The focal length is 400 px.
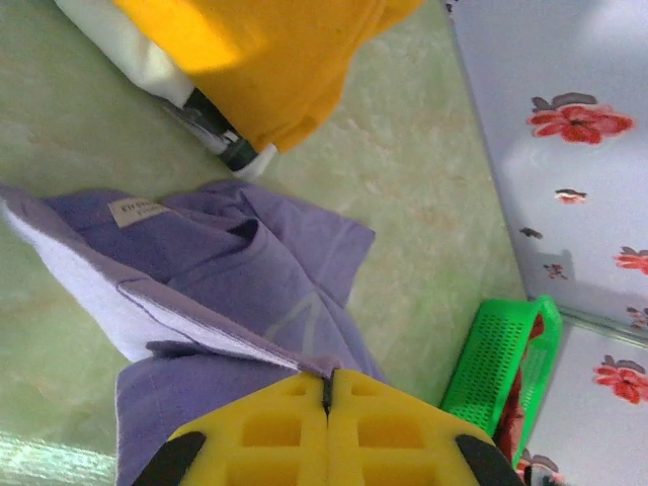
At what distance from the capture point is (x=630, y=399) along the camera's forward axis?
0.817 metres

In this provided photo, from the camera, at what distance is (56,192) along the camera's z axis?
0.709ft

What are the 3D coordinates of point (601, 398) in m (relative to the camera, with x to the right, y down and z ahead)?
(0.593, 0.332, 0.841)

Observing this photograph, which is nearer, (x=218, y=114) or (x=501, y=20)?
(x=218, y=114)

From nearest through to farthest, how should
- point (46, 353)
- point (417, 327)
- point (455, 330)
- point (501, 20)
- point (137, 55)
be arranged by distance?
point (137, 55)
point (46, 353)
point (501, 20)
point (417, 327)
point (455, 330)

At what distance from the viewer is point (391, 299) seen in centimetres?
49.1

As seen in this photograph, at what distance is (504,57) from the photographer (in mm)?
482

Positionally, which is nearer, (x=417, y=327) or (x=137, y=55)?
(x=137, y=55)

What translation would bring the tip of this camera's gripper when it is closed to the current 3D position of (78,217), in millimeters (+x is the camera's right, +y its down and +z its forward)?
(-138, -44, 124)

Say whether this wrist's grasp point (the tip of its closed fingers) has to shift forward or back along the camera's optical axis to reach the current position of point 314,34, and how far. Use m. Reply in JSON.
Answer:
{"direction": "forward", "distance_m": 0.119}

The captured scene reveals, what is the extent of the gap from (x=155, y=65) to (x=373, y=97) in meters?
0.225

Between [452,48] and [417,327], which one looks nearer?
[452,48]

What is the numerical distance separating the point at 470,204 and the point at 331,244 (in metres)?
0.305

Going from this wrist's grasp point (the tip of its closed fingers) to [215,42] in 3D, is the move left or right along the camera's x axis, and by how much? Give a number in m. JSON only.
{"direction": "left", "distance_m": 0.052}

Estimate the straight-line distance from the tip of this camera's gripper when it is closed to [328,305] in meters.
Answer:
0.281

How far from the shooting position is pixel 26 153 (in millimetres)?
203

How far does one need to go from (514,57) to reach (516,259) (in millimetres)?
451

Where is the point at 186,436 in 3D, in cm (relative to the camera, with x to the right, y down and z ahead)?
(-2.2, 3.1, 6.3)

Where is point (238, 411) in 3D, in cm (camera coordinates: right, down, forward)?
(-1.5, 3.0, 7.1)

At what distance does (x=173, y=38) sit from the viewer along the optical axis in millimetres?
190

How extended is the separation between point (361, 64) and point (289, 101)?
178 mm

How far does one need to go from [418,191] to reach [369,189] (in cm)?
9.8

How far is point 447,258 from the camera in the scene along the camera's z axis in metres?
0.576

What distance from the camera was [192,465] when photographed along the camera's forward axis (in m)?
0.056

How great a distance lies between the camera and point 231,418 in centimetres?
6.9

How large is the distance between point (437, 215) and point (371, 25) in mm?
318

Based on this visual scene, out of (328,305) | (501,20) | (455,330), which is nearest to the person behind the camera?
(328,305)
